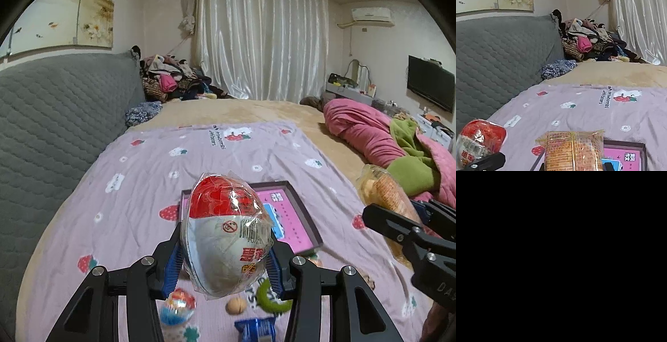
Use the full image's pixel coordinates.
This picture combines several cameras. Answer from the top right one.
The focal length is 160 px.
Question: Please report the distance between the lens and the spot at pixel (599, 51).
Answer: ~1.873m

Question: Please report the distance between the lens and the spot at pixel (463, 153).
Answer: ~0.146m

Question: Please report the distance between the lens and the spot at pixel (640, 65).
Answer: ~1.418m

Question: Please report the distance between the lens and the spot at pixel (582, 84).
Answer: ~1.068m

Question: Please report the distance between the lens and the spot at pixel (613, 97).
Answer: ~0.793m

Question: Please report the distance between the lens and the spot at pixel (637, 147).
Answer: ~0.426m

